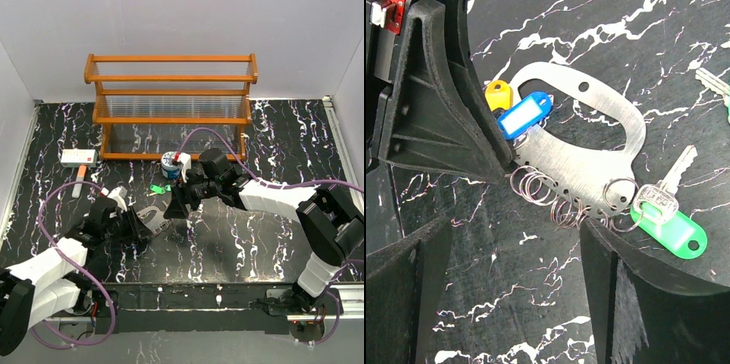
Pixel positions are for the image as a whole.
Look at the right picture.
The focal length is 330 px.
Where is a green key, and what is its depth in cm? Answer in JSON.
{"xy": [672, 231], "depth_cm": 19.5}
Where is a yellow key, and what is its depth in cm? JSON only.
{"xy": [499, 94], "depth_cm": 27.0}
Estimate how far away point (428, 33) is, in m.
0.154
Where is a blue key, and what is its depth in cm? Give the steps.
Location: (524, 114)
Edges: (517, 103), (533, 125)
Apparent size = sqrt((533 - 517)^2 + (125 - 103)^2) = 27 px
Real size: about 2.2 cm
Distance = focal length * real size / apparent size = 330 * 2.2 / 27 = 26.9 cm
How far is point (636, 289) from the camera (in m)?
0.075
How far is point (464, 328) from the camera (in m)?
0.269
